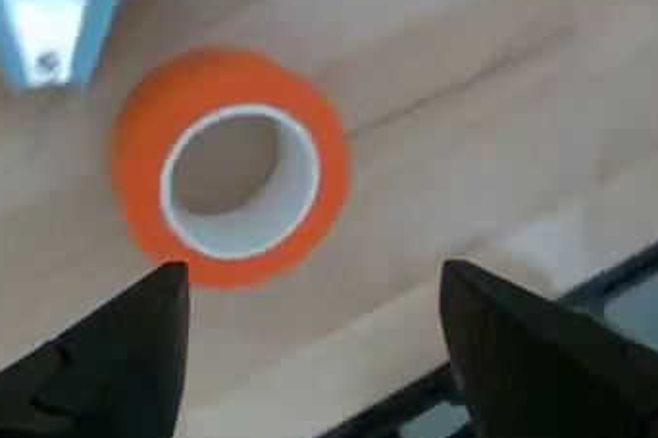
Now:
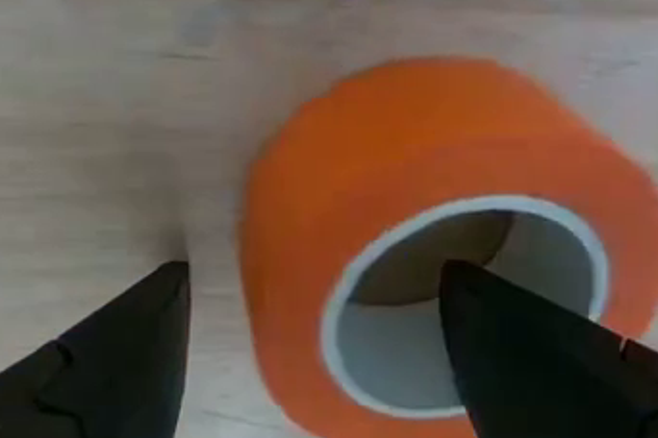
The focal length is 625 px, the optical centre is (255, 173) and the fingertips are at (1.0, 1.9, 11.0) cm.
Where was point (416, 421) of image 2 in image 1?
[269, 251]
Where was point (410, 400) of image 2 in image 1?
[256, 242]
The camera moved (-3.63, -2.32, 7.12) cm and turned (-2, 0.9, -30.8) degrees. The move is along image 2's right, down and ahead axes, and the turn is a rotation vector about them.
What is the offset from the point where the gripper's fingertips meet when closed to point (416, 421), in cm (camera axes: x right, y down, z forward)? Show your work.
In image 1: (269, 251)
Lens distortion: small
With the camera's turn undone = (269, 251) rotated by (2, -0.9, 30.8) degrees = (224, 224)
Disparity in y = 224 - 421 = -197 px
Pixels from centre = 224 - 173 = 51 px
Depth = (focal length * move down - pixels from centre * move ahead) / disparity = (625 * (-2.32) - 51 * 7.12) / (-197) = (-1450 - 363.12) / (-197) = -1813.12 / (-197) = 9.2 cm
Right of the camera = (x - centre x) * depth / focal length = (416 - 255) * 9.2 / 625 = 2.4 cm
Down from the camera = (y - centre y) * depth / focal length = (421 - 173) * 9.2 / 625 = 3.7 cm
From the fingertips = (right, down, depth) - fingertips = (2.4, 3.7, 9.2) - (1.0, 1.9, 11.0) = (1.4, 1.8, -1.8) cm
Is that point where the fingertips would close? maybe
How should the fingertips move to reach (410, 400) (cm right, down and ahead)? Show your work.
In image 1: (256, 242)
Lens distortion: small
With the camera's turn undone = (256, 242) rotated by (2, -0.9, 30.8) degrees = (217, 209)
Disparity in x = 217 - 410 = -193 px
Pixels from centre = 217 - 255 = -38 px
Depth = (focal length * move right - pixels from centre * move ahead) / disparity = (625 * (-3.63) - (-38) * 7.12) / (-193) = (-2268.75 - (-270.56)) / (-193) = -1998.19 / (-193) = 10.4 cm
Right of the camera = (x - centre x) * depth / focal length = (410 - 255) * 10.4 / 625 = 2.6 cm
Down from the camera = (y - centre y) * depth / focal length = (400 - 173) * 10.4 / 625 = 3.8 cm
From the fingertips = (right, down, depth) - fingertips = (2.6, 3.8, 10.4) - (1.0, 1.9, 11.0) = (1.6, 1.9, -0.6) cm
Is that point where the fingertips would close? maybe
